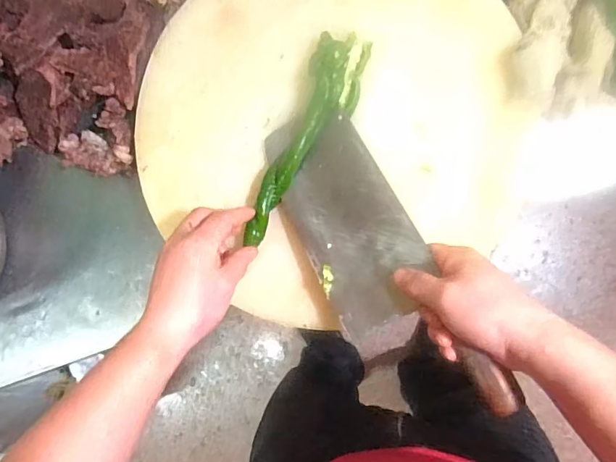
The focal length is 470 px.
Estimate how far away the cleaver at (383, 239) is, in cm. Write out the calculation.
Opposite edges: (328, 125), (509, 414)
Physical size ≈ 32.1 cm
Size in pixels = √((509 − 328)² + (414 − 125)²) = 341 px
Depth = focal length × physical size / size in pixels = 470 × 32.1 / 341 = 44.2 cm
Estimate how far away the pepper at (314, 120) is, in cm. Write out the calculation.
Opposite edges: (340, 40), (256, 247)
Physical size ≈ 22.8 cm
Size in pixels = √((340 − 256)² + (247 − 40)²) = 223 px
Depth = focal length × physical size / size in pixels = 470 × 22.8 / 223 = 48.1 cm
